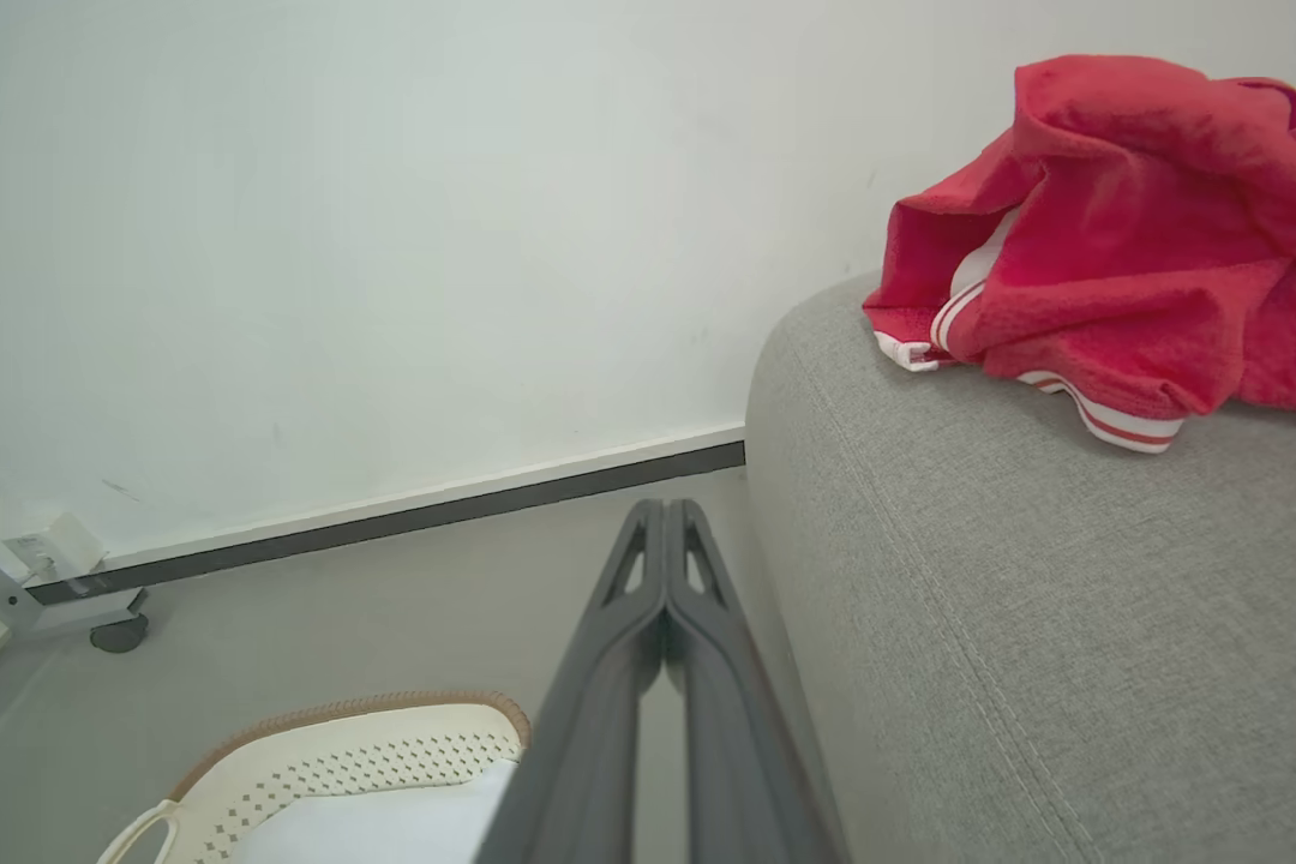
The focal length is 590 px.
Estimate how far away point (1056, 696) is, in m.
0.185
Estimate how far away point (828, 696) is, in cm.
30.3
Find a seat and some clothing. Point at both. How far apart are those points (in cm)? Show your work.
Seat: at (1047, 577), depth ≈ 20.9 cm
Clothing: at (1143, 240), depth ≈ 22.6 cm
Difference across the image ≈ 14.2 cm
Depth difference = 22.6 − 20.9 = 1.7 cm
Straight-line distance = √(difference across the image² + depth difference²) = √(14.2² + 1.7²) = 14.3 cm
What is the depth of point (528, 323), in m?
0.695
